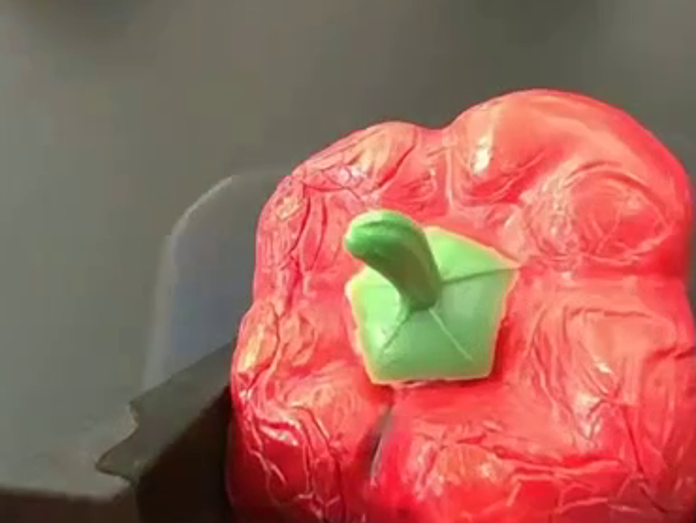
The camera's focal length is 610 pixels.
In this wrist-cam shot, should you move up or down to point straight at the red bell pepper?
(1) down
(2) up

(2) up

